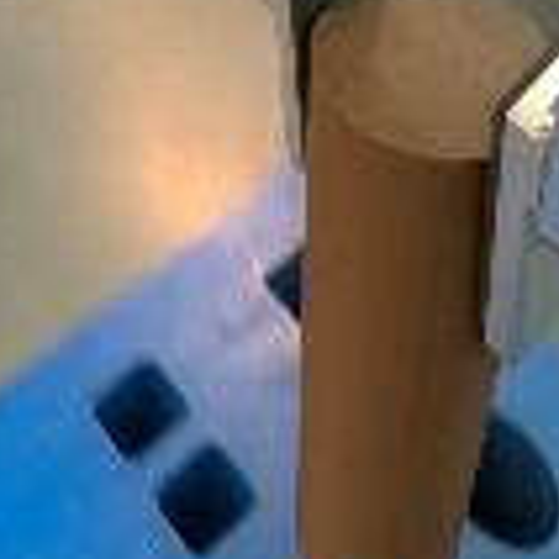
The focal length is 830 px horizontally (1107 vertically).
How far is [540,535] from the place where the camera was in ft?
0.830

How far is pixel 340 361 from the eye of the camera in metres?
0.145

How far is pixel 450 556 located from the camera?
0.175m

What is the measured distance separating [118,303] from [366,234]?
0.540ft

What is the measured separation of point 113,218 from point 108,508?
0.497ft

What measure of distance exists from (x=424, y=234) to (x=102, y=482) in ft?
0.488

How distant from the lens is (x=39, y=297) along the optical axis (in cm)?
35.0

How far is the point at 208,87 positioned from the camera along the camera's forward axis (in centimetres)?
41.8

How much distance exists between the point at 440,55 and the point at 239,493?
5.76 inches

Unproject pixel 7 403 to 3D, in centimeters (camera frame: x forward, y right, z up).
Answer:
(26.0, -8.2, -2.9)

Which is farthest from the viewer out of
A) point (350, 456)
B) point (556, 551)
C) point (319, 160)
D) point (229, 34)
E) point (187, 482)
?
point (229, 34)

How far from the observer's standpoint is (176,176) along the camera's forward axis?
0.385 m

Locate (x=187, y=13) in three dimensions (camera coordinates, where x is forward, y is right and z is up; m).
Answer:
(0.448, -0.046, 0.103)

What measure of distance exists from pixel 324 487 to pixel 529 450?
0.357ft

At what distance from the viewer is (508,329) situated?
126 mm

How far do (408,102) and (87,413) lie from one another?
0.529 ft

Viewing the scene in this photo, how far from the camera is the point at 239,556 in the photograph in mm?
230

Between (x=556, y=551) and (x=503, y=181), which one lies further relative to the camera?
(x=556, y=551)

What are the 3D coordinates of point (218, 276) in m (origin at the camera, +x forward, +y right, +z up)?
(0.284, -0.020, 0.000)

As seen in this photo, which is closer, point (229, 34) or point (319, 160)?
point (319, 160)

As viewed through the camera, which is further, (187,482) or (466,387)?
(187,482)

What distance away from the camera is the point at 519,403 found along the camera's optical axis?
25.3cm

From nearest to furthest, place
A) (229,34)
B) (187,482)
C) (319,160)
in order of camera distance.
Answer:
(319,160) → (187,482) → (229,34)
